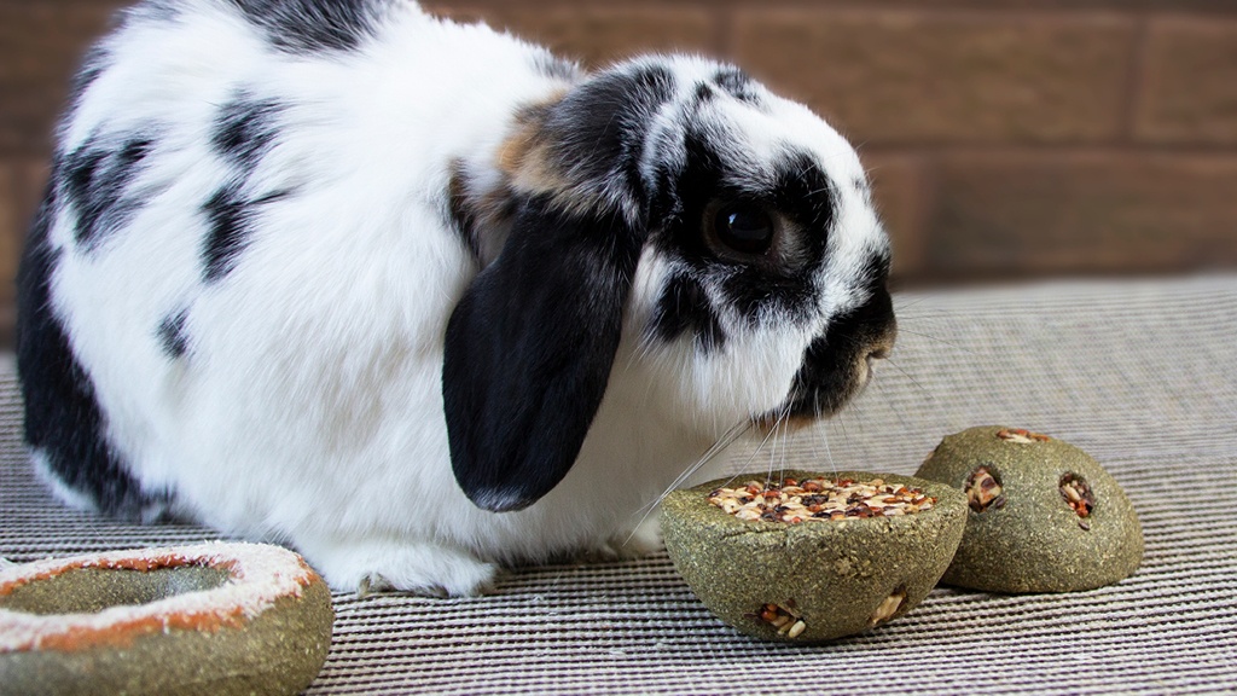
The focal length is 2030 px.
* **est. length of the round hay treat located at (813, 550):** 6 centimeters.
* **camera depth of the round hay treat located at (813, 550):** 43 centimeters.
